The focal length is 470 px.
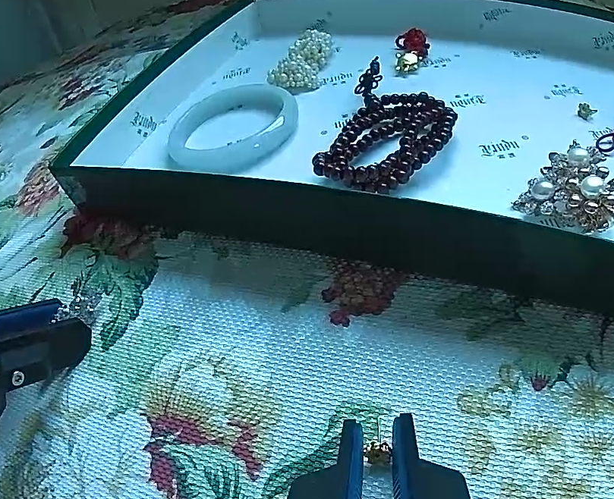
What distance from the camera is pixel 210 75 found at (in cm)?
29.8

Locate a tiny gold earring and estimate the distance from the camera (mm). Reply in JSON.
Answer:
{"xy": [378, 452], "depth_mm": 119}

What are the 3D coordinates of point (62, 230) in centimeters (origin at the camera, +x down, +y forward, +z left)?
(-1.4, 22.6, 13.2)

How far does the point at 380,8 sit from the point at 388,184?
0.18m

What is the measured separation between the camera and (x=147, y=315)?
6.79 inches

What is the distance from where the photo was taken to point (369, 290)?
157 mm

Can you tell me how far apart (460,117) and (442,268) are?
99mm

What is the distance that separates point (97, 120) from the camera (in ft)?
0.74

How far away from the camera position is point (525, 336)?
0.13m

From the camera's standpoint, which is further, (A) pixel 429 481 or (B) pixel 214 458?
(B) pixel 214 458

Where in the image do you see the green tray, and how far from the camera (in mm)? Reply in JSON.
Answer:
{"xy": [449, 251], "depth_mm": 140}

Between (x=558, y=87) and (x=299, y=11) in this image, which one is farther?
(x=299, y=11)

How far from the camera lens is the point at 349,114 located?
229 millimetres

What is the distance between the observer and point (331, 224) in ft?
0.51

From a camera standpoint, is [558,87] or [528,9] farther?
[528,9]

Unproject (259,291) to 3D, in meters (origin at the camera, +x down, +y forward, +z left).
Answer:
(0.015, 0.167, 0.017)

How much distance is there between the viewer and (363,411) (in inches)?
5.11

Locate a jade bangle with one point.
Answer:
(234, 123)

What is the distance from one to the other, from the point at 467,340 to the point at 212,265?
10.0 centimetres

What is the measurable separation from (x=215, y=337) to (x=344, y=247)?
5.5 centimetres
